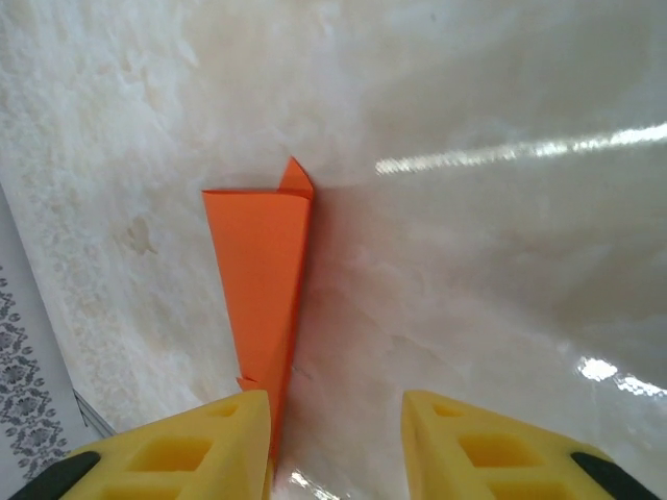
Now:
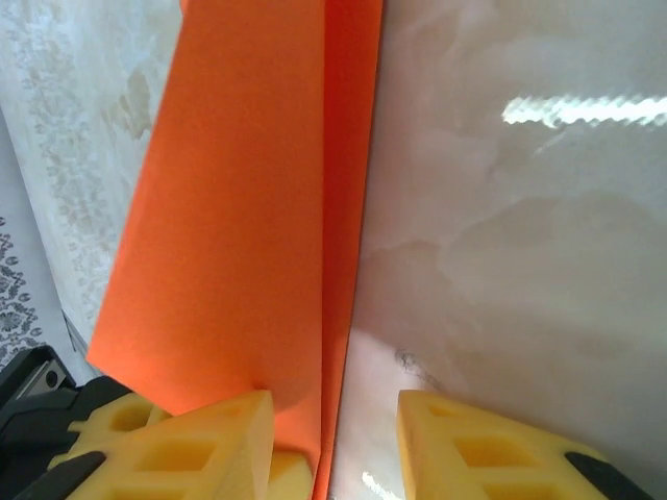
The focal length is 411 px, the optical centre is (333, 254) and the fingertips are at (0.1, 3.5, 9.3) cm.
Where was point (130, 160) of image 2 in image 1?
[137, 267]
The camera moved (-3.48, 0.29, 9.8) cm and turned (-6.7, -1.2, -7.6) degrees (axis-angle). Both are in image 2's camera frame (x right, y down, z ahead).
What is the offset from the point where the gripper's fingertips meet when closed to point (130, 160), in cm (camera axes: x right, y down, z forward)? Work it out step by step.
In image 1: (137, 267)
Lens distortion: small
With the camera's turn undone = (137, 267) rotated by (6.7, 1.2, 7.6) degrees = (149, 194)
Shift in y = 194 - 160 = 34 px
Pixels from centre = 194 - 254 = -60 px
Depth = (focal length * move down - pixels from centre * move ahead) / shift = (411 * 0.29 - (-60) * 9.8) / 34 = (119.19 - (-588)) / 34 = 707.19 / 34 = 20.8 cm
Right of the camera = (x - centre x) * depth / focal length = (130 - 333) * 20.8 / 411 = -10.3 cm
Down from the camera = (y - centre y) * depth / focal length = (160 - 254) * 20.8 / 411 = -4.8 cm
From the fingertips = (right, down, depth) - fingertips = (-10.3, -4.8, 20.8) - (0.1, 3.5, 9.3) = (-10.4, -8.3, 11.5) cm
Between the fingers? no
